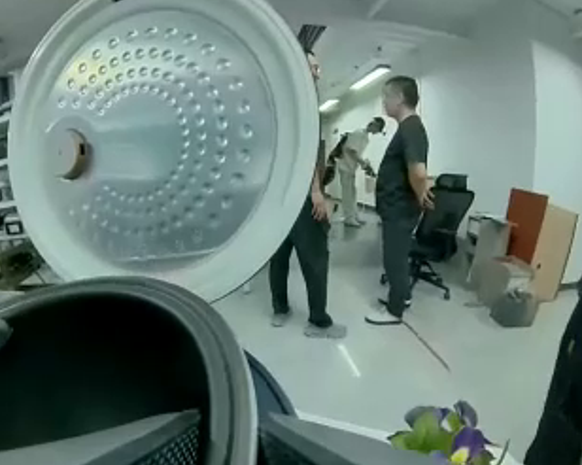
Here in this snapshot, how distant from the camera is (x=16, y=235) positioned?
2.184 meters

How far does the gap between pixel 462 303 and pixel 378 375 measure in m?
1.356

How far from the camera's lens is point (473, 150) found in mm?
2976

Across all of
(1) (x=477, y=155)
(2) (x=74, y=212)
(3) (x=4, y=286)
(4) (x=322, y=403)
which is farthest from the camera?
(1) (x=477, y=155)

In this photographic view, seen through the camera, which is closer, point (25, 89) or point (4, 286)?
point (25, 89)

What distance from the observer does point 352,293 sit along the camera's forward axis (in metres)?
2.546

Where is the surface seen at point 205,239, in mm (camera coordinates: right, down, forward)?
(-63, 4, 205)

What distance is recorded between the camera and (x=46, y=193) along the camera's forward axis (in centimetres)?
19.9

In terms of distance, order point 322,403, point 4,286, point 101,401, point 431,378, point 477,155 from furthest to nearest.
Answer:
1. point 477,155
2. point 4,286
3. point 431,378
4. point 322,403
5. point 101,401

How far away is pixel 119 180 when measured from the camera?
0.200 metres

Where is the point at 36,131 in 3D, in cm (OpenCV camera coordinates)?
(-21.7, -10.0, 18.9)

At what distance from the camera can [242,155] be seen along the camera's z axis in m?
0.195

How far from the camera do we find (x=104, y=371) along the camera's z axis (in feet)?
0.419

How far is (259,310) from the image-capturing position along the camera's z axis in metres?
2.194

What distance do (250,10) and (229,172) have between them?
11.1cm

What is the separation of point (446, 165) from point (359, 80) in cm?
214.6

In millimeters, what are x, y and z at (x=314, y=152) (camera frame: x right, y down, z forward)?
(15, -50, 179)

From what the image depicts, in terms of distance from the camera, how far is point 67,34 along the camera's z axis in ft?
0.563

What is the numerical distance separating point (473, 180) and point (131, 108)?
3529 mm

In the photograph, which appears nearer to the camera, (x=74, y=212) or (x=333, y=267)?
(x=74, y=212)

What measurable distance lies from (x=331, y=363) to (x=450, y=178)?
211.3cm

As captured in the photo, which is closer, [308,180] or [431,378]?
[308,180]

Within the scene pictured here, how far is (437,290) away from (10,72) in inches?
208.33
